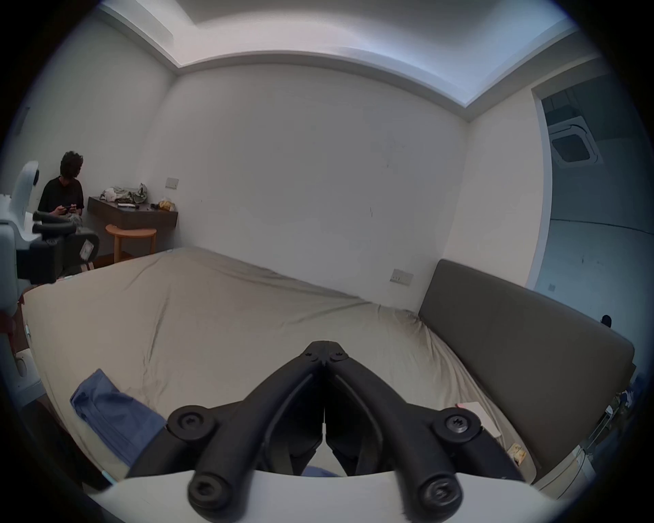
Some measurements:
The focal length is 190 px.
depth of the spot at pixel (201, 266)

1.08 m

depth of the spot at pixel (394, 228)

1.38 m

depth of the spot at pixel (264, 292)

1.06 m

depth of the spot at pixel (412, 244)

1.39 m

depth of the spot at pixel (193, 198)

1.36 m

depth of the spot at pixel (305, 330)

0.82 m

